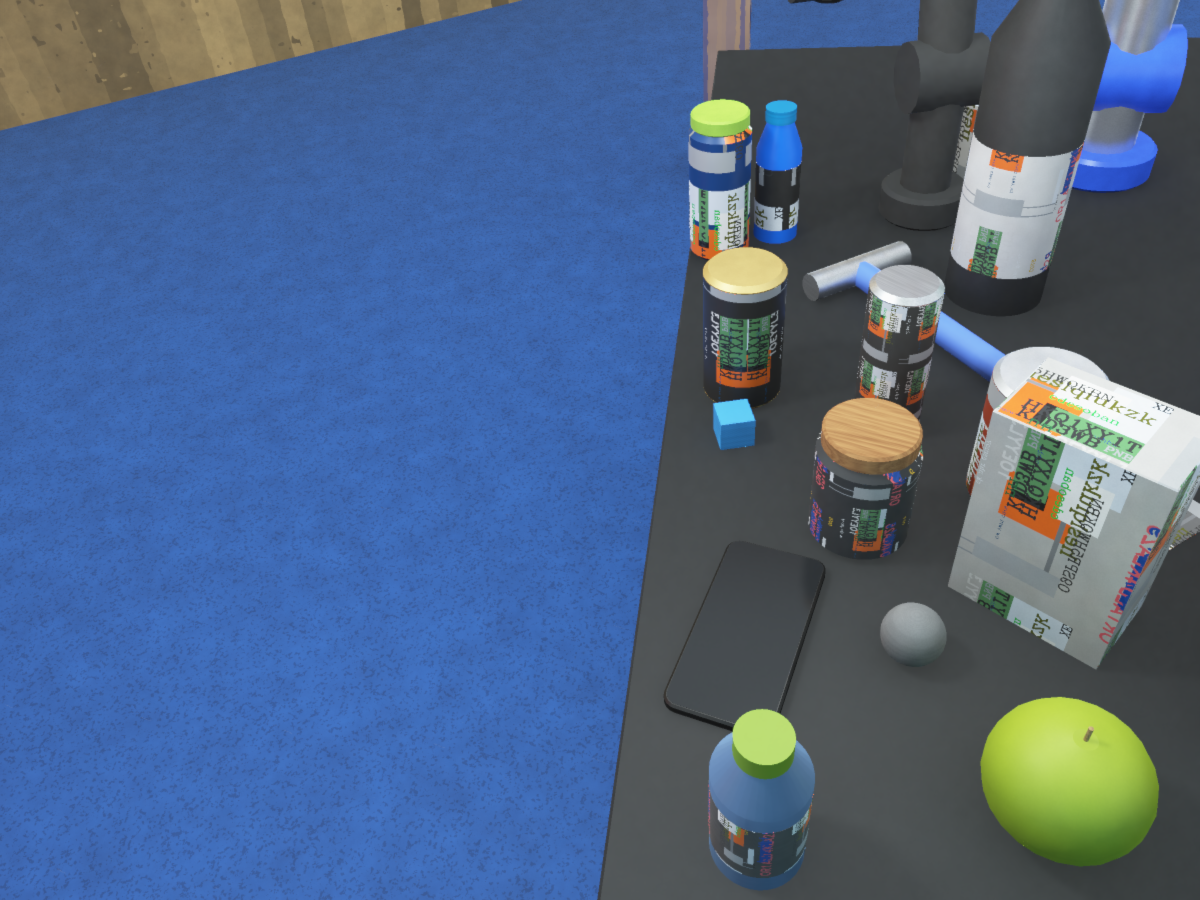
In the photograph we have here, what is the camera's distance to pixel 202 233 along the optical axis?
2514 millimetres

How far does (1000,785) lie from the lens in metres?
0.487

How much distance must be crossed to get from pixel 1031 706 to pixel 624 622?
977 mm

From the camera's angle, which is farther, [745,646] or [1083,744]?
[745,646]

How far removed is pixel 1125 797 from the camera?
460 millimetres

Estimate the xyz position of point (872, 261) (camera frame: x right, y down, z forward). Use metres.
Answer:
(0.263, -0.182, 0.917)

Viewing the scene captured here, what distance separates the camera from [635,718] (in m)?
0.591

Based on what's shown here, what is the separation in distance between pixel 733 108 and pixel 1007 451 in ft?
1.615

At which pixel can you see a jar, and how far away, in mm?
[865,478], 617 mm

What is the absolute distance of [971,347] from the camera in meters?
0.806

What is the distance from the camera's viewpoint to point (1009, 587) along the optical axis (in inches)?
23.89

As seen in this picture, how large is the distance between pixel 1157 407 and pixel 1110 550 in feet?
0.278

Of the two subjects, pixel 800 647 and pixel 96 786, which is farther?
pixel 96 786

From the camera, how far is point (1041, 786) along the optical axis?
469mm

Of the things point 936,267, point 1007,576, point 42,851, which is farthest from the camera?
point 42,851

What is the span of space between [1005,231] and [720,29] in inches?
63.09

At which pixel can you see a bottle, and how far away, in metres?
[760, 801], 0.455 metres

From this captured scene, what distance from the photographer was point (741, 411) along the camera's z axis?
0.759m

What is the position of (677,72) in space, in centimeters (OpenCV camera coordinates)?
(25.3, -123.4, 310.0)
